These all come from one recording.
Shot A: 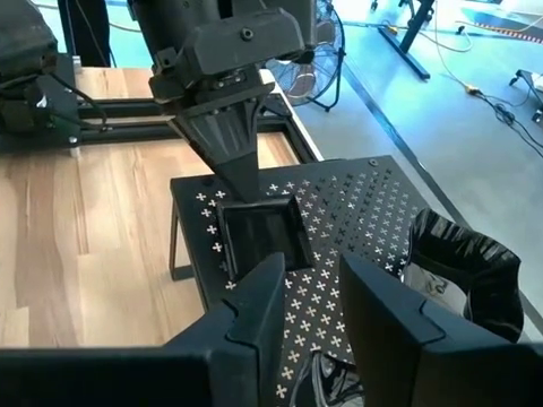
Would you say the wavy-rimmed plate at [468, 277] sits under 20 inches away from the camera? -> yes
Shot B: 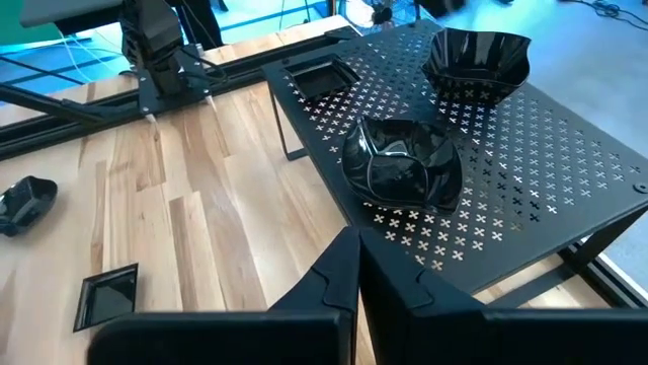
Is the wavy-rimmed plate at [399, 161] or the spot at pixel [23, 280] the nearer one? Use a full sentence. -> Checking the wavy-rimmed plate at [399, 161] against the spot at pixel [23, 280], the one with less depth is the wavy-rimmed plate at [399, 161].
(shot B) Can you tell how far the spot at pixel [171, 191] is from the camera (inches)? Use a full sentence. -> The z-distance from the camera to the spot at pixel [171, 191] is 18.6 inches.
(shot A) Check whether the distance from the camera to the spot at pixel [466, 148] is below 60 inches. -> no
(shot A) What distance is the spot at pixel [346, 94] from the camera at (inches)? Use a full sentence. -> From the lens, the spot at pixel [346, 94] is about 94.8 inches away.
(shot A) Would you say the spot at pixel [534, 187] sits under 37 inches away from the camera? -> no
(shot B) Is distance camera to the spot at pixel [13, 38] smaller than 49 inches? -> no
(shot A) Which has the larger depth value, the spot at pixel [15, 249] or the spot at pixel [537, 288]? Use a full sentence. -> Between the spot at pixel [537, 288] and the spot at pixel [15, 249], the one that lies farther from the camera is the spot at pixel [537, 288].
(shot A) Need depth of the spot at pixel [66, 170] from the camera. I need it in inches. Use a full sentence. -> The z-distance from the camera to the spot at pixel [66, 170] is 18.3 inches.
